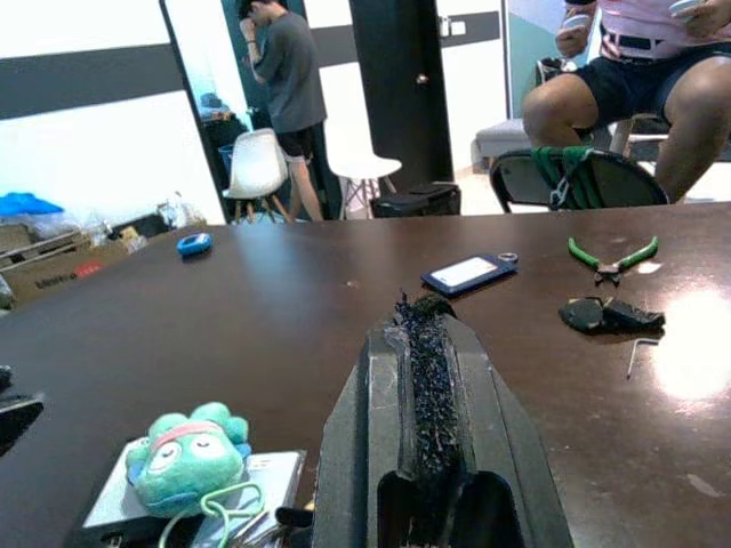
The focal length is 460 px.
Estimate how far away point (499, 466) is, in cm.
6.8
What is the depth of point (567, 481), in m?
0.262
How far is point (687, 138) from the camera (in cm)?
93.3
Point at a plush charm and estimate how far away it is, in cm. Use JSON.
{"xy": [191, 457], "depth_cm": 28.0}
